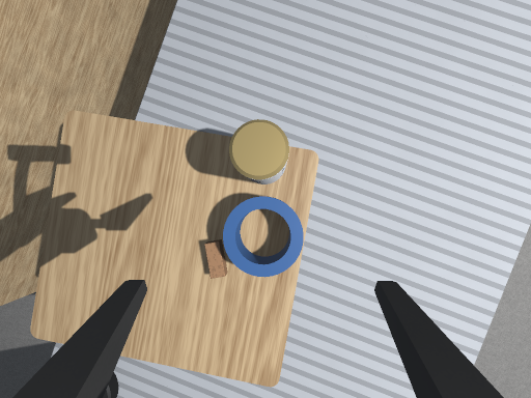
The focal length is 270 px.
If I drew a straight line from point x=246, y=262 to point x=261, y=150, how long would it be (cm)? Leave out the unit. 16
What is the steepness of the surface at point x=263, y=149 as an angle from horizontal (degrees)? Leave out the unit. 0
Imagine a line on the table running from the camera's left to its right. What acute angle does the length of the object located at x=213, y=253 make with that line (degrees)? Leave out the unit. 80
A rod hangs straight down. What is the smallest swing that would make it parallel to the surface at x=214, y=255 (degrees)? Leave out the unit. 90
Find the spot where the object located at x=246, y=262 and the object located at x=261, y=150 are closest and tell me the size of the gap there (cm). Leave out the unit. 2
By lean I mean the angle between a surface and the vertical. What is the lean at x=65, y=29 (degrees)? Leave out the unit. 0
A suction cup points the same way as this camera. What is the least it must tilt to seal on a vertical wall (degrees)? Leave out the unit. 87
